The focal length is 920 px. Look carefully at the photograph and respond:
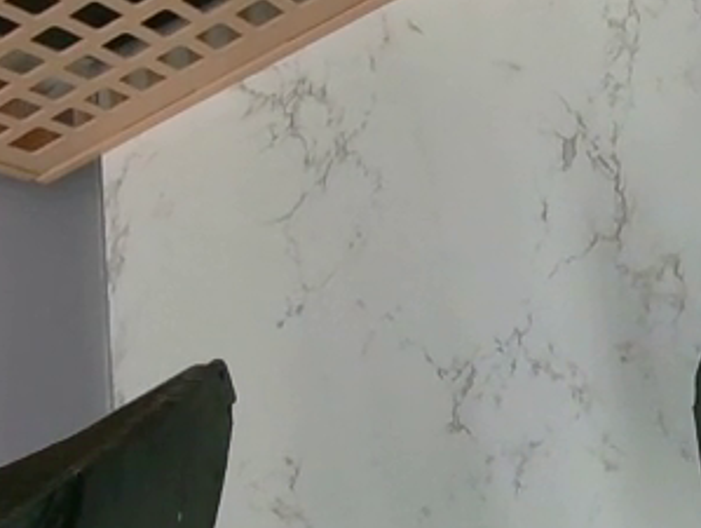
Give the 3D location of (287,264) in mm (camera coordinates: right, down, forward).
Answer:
(-23, 0, 360)

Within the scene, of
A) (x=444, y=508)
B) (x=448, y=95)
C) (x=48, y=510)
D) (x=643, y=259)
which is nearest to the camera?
(x=48, y=510)

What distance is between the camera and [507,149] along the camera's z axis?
313mm

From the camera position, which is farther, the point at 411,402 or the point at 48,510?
the point at 411,402

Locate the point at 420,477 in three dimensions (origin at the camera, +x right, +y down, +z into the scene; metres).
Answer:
(0.024, 0.072, 0.311)

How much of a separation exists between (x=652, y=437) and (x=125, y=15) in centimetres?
23.4

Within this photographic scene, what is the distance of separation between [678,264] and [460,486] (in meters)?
0.102

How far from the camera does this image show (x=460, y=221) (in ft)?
1.047

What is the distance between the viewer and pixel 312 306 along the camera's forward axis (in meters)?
0.350

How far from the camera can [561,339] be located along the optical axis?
29.0 cm

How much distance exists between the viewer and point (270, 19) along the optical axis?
0.359 meters

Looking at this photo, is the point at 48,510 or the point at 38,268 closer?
the point at 48,510

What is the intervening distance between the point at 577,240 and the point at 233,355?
0.483 ft

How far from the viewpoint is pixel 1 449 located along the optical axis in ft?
1.370

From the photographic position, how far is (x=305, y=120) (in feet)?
1.206

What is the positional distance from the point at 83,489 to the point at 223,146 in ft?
0.995

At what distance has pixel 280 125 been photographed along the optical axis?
375mm

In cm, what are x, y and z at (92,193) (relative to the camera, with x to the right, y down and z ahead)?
(-11.8, -3.3, 44.5)

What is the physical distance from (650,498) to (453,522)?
68 millimetres

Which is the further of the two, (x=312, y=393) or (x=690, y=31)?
(x=312, y=393)

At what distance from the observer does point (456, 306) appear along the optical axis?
315 millimetres

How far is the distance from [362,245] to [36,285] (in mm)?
184

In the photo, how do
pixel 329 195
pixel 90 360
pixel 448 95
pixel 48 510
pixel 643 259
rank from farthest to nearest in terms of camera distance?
pixel 90 360
pixel 329 195
pixel 448 95
pixel 643 259
pixel 48 510
